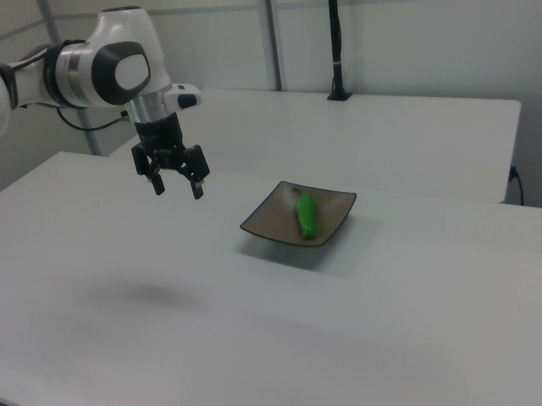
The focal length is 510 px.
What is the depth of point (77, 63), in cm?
74.3
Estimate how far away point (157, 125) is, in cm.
87.6
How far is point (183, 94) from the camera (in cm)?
87.2
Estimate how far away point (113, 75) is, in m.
0.742
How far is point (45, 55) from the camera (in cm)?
77.7
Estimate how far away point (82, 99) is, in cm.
76.9
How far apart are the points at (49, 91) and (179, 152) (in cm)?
23.4
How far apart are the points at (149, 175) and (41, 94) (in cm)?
25.6
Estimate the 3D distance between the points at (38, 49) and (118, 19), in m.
0.138
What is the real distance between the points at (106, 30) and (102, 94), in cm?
10.1
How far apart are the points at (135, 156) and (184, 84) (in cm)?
16.9
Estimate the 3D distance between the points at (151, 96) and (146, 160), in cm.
17.4
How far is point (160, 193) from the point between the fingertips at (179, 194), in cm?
4.4
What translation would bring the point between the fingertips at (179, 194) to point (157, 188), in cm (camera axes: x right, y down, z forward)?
-4.4, -1.2, 0.8
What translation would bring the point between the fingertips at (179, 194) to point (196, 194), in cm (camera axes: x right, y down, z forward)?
3.6, 0.2, -3.5
